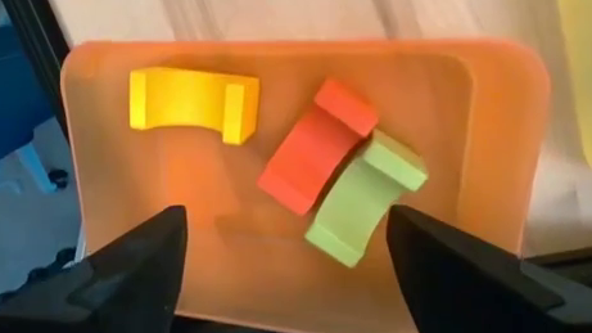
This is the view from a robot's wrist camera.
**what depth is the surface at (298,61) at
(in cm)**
About 21.6 cm.

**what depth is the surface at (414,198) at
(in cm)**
About 22.8 cm.

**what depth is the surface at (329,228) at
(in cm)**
About 20.7 cm.

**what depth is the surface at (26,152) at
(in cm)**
About 111.9 cm.

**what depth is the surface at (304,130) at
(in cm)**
About 20.2 cm.

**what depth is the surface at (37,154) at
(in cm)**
About 116.4 cm.

